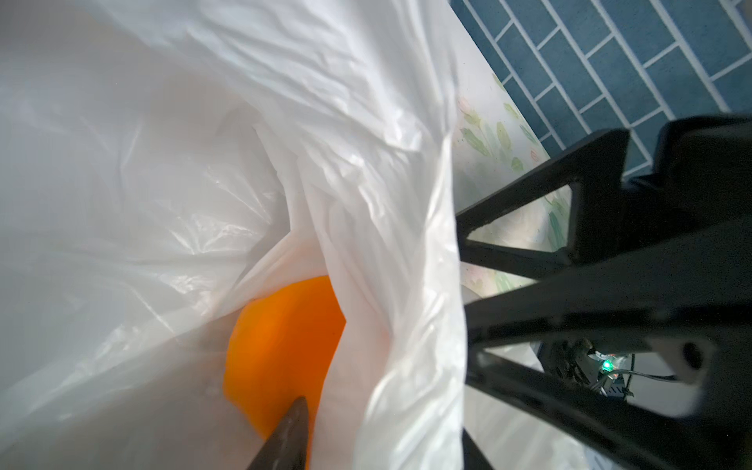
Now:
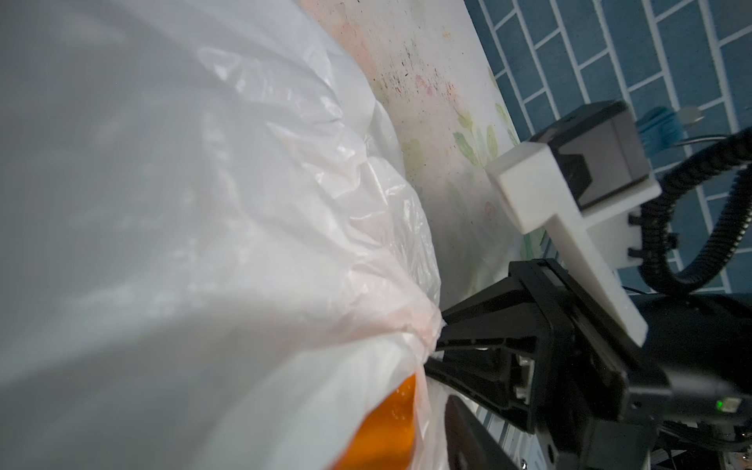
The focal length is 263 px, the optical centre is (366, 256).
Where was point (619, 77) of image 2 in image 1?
[631, 56]
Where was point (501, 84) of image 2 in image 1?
[509, 87]
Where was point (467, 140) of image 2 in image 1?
[476, 134]
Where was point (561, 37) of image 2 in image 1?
[562, 34]
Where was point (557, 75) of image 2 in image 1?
[565, 68]
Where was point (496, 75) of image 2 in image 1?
[503, 81]
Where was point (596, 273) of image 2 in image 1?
moved
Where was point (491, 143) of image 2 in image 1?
[502, 136]
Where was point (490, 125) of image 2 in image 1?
[499, 122]
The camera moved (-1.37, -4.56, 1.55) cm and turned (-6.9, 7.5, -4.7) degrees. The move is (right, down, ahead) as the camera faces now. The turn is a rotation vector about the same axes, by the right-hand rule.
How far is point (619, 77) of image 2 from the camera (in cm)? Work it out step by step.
In image 1: (631, 56)
Lens distortion: small, but non-square pixels can throw off triangulation
Depth by eye ≈ 39.8 cm
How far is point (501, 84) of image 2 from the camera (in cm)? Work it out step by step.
In image 1: (509, 87)
Lens distortion: small, but non-square pixels can throw off triangulation
Depth by eye ≈ 48.9 cm
